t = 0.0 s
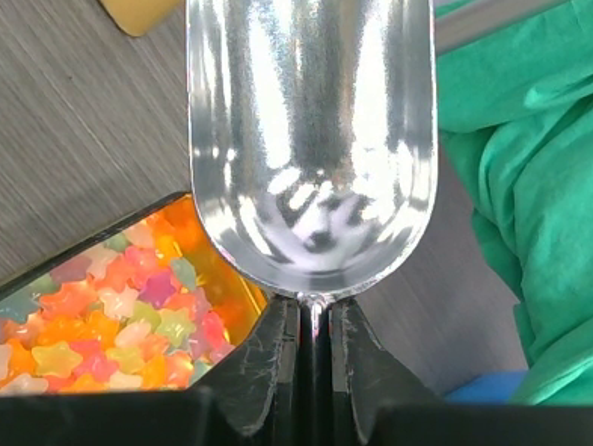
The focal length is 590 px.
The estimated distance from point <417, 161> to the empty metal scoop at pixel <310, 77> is 3.2 centimetres.
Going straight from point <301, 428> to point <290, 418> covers 2.3 centimetres.
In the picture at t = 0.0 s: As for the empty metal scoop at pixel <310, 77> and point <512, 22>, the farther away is point <512, 22>.
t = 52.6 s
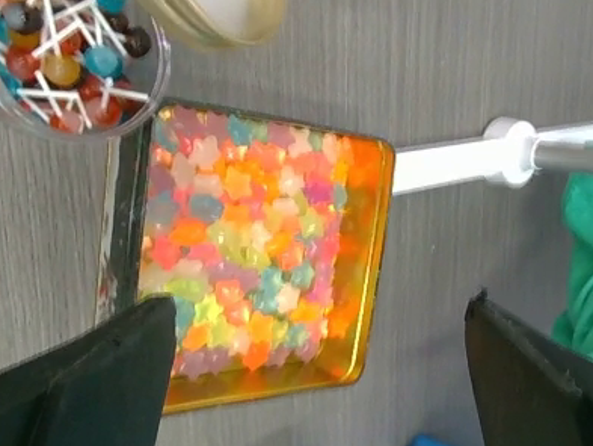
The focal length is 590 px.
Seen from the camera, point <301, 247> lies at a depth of 40.8 centimetres.
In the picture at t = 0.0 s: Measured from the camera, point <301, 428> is 11.1 centimetres away.
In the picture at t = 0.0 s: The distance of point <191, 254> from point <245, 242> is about 20.3 centimetres.
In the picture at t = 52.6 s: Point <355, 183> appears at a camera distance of 42.0 centimetres.
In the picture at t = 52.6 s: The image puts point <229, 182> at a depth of 36.6 centimetres.
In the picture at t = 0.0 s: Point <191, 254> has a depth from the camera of 33.9 centimetres.
